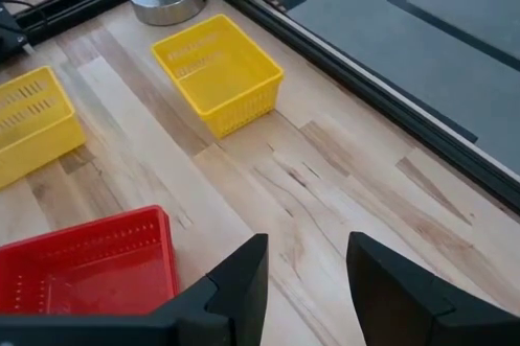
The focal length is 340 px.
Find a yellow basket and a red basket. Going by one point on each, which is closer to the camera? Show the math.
Yellow basket: at (225, 74), depth ≈ 48.8 cm
Red basket: at (95, 268), depth ≈ 34.9 cm
Depths: 34.9 < 48.8
Closer: red basket
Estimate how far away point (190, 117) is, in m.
0.462
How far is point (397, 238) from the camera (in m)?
0.361
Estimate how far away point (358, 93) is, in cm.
46.2
